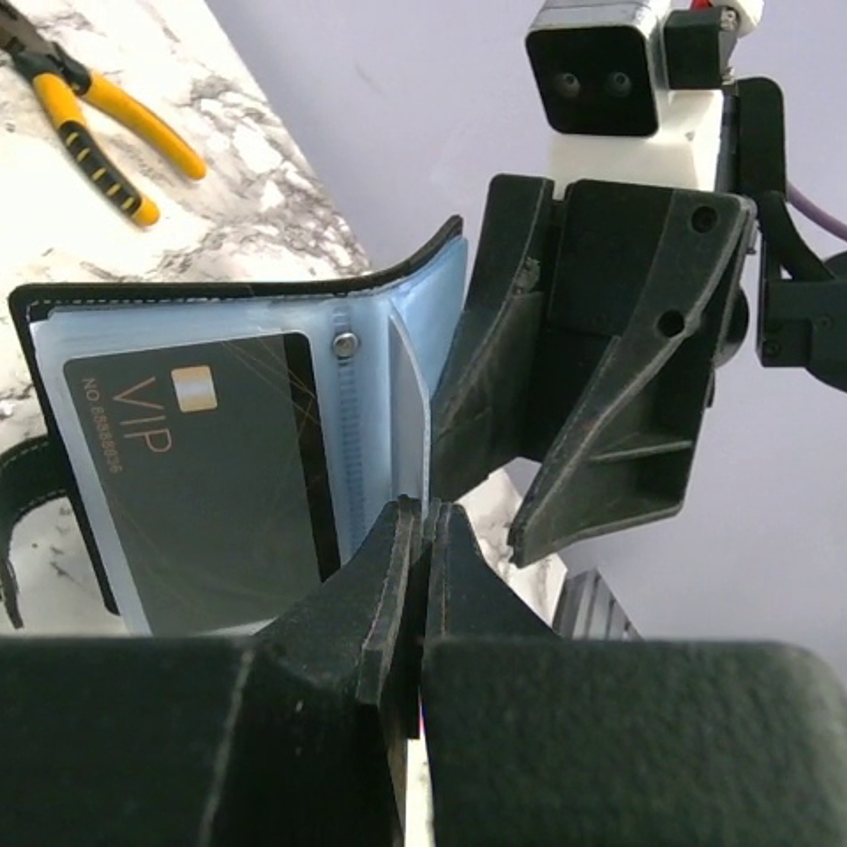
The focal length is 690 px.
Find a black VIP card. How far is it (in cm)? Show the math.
Position in the image: (203, 436)
Edges: (108, 499), (326, 469)
Apparent span = sqrt((326 - 108)^2 + (499 - 469)^2) = 220 px
True span: about 5.5 cm
Distance = focal length * true span / apparent span = 690 * 5.5 / 220 = 17.2 cm
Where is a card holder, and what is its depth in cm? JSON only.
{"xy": [373, 330], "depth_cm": 17.0}
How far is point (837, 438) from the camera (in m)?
0.565
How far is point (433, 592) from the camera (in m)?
0.092
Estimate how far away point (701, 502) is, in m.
0.620
